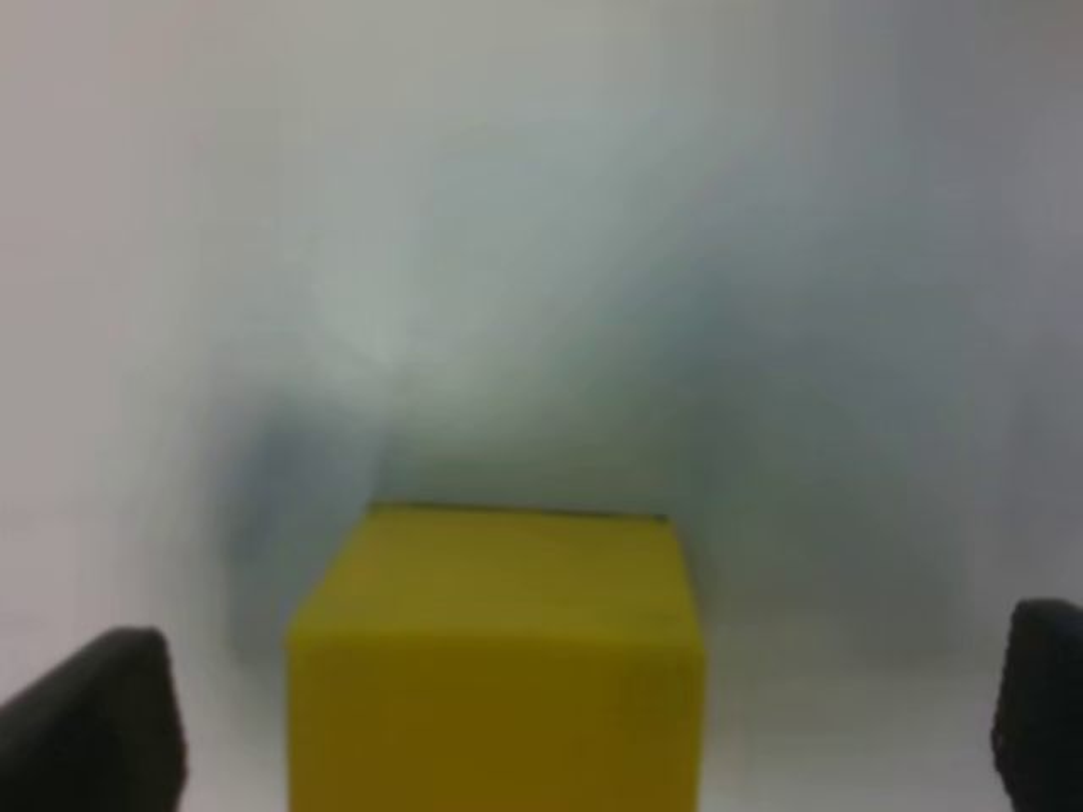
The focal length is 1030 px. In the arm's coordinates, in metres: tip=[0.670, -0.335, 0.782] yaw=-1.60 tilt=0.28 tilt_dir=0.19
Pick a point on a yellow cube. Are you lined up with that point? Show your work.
Yellow cube: at (494, 650)
Where the gripper would land: (566, 663)
Offset right in the picture: about -0.006 m
Offset up in the picture: about 0.013 m
Picture right, in the arm's axes = (cos(yaw), sin(yaw)) = (cos(-1.60), sin(-1.60)) = (-0.029, -1.000)
Picture up, in the arm's axes = (-sin(yaw), cos(yaw)) = (1.000, -0.029)
Move = offset right * picture right + offset up * picture up = -0.006 * (-0.029, -1.000) + 0.013 * (1.000, -0.029) = (0.013, 0.006) m
New position = tip + move = (0.670, -0.335) + (0.013, 0.006) = (0.683, -0.329) m
Distance to move = sqrt(0.013^2 + 0.006^2) = 0.014 m
Lined up (within 0.02 m)? 0.014 < 0.02, so yes
